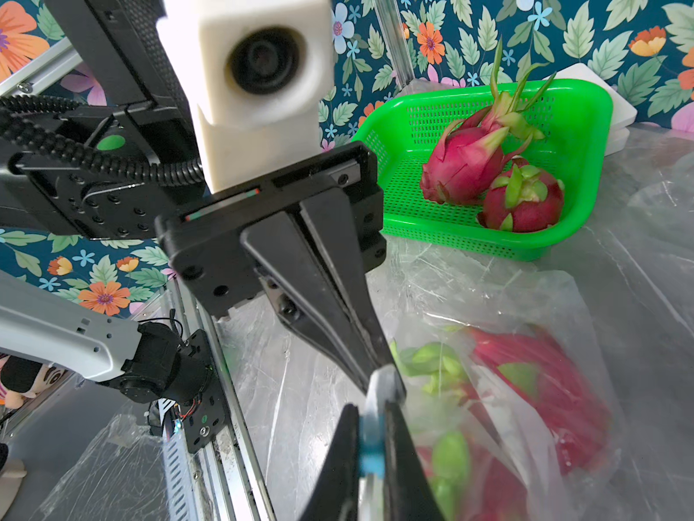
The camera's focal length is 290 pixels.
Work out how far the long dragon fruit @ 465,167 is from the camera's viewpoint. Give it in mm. 395
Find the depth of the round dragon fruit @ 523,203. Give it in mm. 301
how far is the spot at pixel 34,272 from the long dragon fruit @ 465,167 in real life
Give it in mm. 816
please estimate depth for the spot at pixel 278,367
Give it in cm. 47.5
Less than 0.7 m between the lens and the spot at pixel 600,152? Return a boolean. true
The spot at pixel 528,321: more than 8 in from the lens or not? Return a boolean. true
